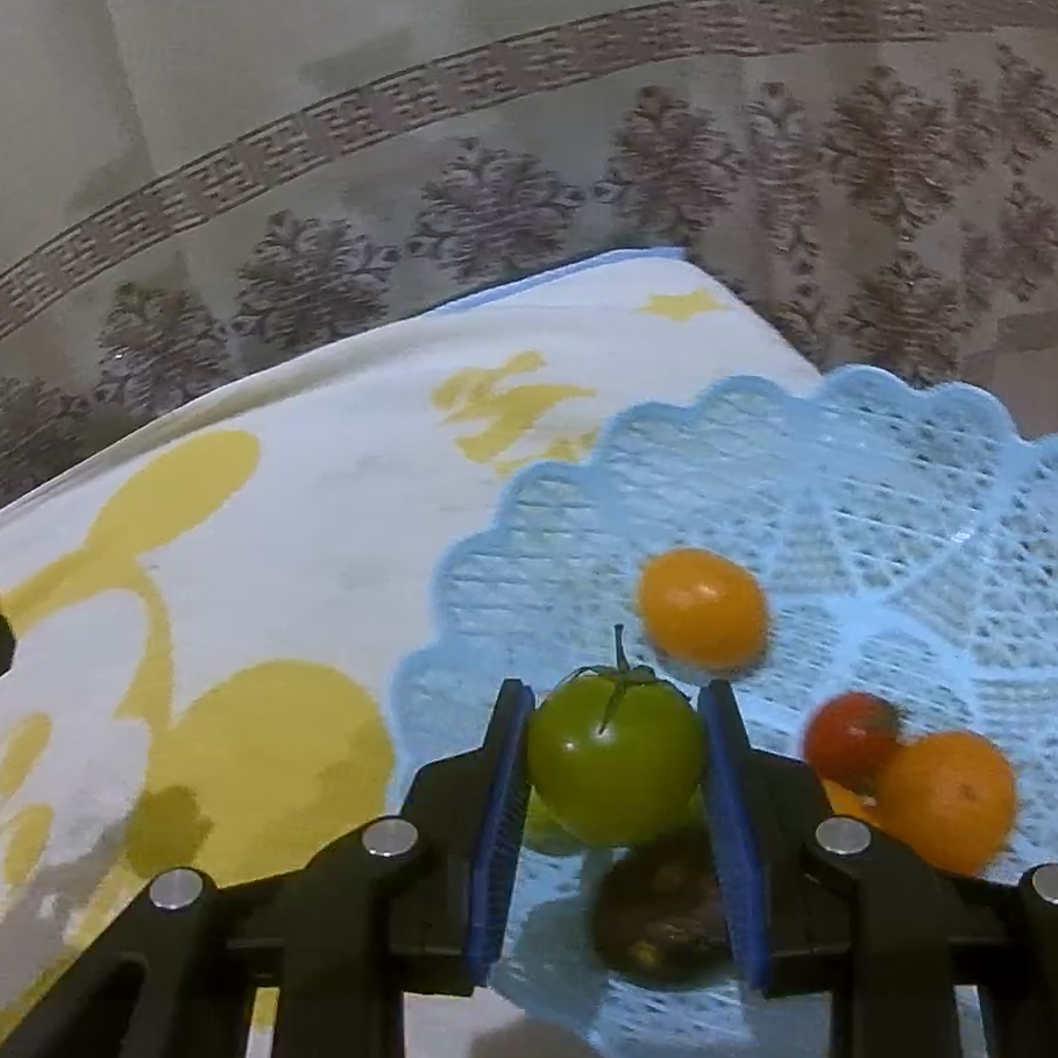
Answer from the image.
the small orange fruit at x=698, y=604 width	4.0 centimeters
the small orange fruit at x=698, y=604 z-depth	21.1 centimeters
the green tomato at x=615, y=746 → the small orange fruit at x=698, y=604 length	11.0 centimeters
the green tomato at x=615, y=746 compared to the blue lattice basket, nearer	the green tomato
